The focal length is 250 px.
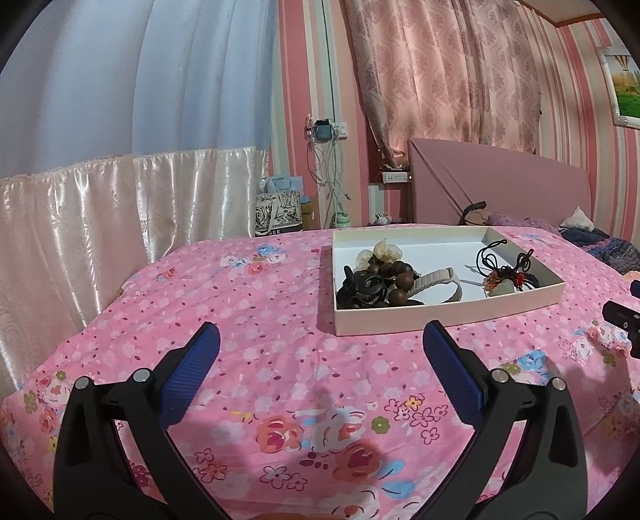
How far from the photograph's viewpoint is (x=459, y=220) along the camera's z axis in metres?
1.26

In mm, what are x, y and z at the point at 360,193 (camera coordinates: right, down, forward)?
(229, -349, 1369)

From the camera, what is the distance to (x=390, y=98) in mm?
1136

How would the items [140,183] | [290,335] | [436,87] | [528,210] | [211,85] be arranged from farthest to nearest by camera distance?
[528,210], [436,87], [211,85], [140,183], [290,335]

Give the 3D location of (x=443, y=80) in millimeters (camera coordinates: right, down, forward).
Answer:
(715, -1014, 1037)

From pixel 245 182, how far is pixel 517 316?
0.82 m

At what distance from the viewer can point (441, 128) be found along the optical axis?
1.19 meters

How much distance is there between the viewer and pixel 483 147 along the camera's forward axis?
1181 mm

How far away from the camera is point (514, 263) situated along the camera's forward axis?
33.3cm

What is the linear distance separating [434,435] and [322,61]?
1550 mm

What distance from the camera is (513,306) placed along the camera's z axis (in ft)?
0.73

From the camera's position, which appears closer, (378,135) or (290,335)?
(290,335)

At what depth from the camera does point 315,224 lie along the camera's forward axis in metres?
1.31

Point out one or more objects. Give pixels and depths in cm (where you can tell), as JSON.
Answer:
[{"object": "beige band", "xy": [437, 279]}, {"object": "bedspread", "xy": [248, 303], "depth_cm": 30.2}, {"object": "brown wooden bead bracelet", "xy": [395, 277]}, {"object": "shallow white box", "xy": [444, 315], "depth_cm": 22.8}, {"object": "black hair tie", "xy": [362, 288]}]

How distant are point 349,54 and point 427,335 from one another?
4.993ft

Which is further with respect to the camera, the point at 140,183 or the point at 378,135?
the point at 378,135

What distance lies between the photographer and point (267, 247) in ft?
1.51

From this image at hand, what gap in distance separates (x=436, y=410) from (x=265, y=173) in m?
1.39
